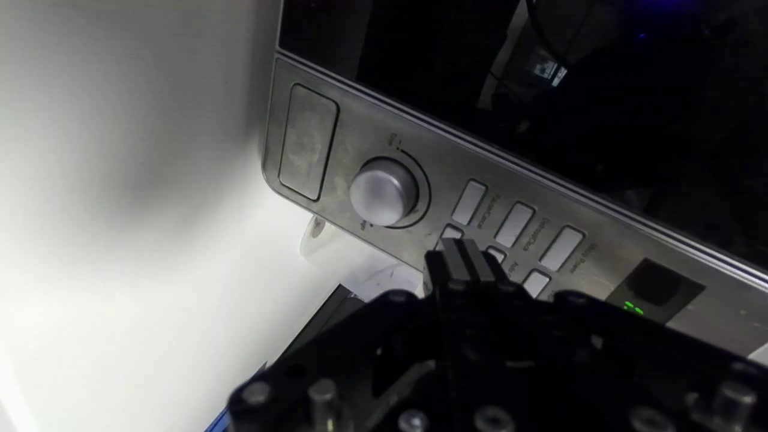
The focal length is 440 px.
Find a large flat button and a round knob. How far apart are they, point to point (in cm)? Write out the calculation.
Large flat button: at (308, 143), depth ≈ 22.6 cm
Round knob: at (383, 192), depth ≈ 20.7 cm
Gap in the image plane ≈ 4.7 cm
Depth gap = 22.6 - 20.7 = 1.9 cm
Total distance = √(gap in the image plane² + depth gap²) = √(4.7² + 1.9²) = 5.1 cm
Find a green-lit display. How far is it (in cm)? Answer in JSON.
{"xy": [655, 290], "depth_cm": 17.8}
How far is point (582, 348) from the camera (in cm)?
9.7
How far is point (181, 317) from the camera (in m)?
0.297
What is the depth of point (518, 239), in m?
0.196
